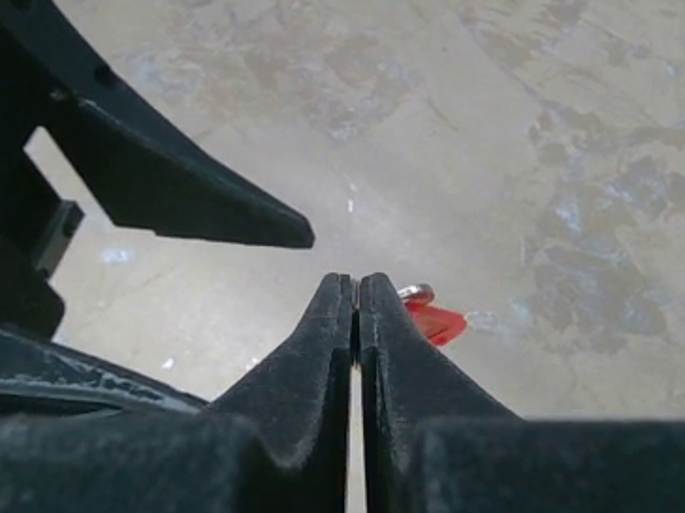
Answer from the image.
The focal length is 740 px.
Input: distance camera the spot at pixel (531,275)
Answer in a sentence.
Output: Its depth is about 45.1 centimetres.
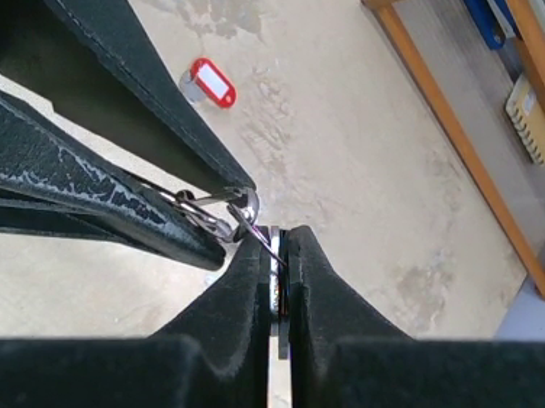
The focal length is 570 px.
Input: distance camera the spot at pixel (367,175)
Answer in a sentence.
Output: Its depth is about 57.9 centimetres.
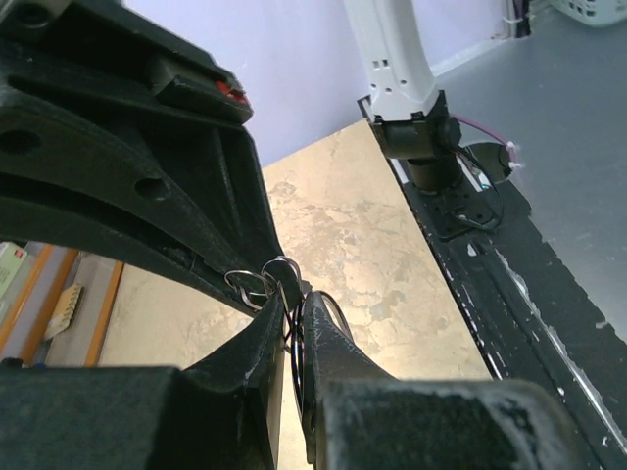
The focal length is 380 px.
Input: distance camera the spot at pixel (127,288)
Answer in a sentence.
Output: Its depth is about 72.0 centimetres.
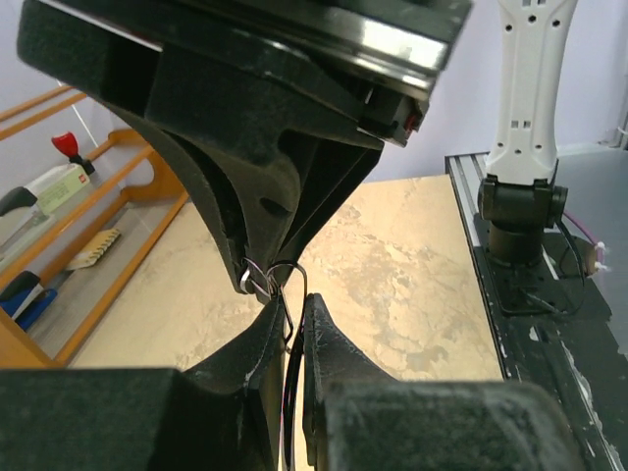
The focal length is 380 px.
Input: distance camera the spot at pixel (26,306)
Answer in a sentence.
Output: Its depth is about 62.5 centimetres.
